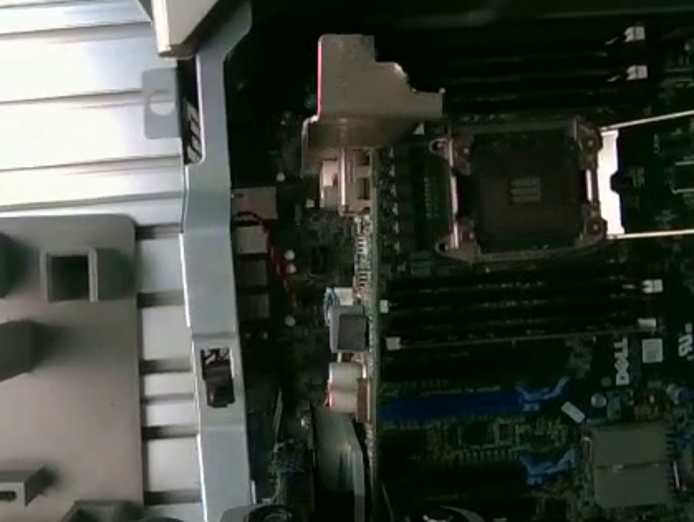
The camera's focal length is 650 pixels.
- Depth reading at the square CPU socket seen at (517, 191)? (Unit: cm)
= 36.8
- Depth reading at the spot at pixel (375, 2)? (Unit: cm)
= 32.6
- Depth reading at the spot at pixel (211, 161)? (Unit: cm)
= 22.9
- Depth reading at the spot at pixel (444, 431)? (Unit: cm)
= 36.8
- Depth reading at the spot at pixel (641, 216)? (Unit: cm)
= 37.5
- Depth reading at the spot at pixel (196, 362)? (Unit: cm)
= 21.4
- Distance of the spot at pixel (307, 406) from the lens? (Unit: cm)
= 36.3
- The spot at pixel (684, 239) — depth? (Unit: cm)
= 37.6
